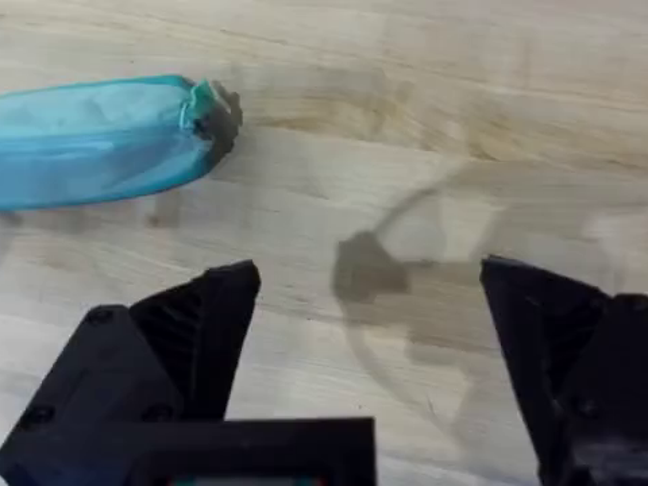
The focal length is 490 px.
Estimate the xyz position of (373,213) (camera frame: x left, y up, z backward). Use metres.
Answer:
(-0.036, 0.021, -0.356)

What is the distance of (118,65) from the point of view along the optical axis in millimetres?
393

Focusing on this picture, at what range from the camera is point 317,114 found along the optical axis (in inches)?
14.20

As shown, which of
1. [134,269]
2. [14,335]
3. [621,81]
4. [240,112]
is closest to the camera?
[621,81]

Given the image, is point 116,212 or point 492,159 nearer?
point 492,159

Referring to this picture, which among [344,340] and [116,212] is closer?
[344,340]

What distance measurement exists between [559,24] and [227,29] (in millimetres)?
237

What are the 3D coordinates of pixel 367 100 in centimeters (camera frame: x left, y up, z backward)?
(-3.2, 10.2, -35.2)

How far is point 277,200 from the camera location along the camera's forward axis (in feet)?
1.22

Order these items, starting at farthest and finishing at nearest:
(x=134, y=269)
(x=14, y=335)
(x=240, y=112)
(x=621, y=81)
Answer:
(x=14, y=335), (x=134, y=269), (x=240, y=112), (x=621, y=81)

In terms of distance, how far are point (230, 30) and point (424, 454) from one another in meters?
0.34

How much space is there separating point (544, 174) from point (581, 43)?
91 millimetres

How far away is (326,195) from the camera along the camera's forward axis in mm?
363

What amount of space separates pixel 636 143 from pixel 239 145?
27.9 centimetres

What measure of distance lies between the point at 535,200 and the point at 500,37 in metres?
0.12

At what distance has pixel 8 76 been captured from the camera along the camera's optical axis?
0.41 metres

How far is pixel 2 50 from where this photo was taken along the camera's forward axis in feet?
1.36

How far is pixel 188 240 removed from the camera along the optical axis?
1.277 ft

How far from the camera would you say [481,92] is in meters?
0.33

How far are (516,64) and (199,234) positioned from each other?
26.1 centimetres

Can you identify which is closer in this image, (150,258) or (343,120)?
(343,120)

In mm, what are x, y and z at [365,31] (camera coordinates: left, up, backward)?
(-30, 151, -349)

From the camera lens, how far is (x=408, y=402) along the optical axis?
1.176 ft
